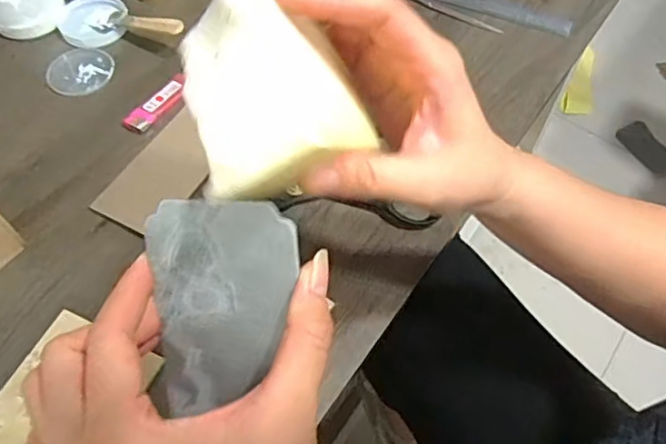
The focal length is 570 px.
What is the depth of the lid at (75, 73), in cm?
57.2
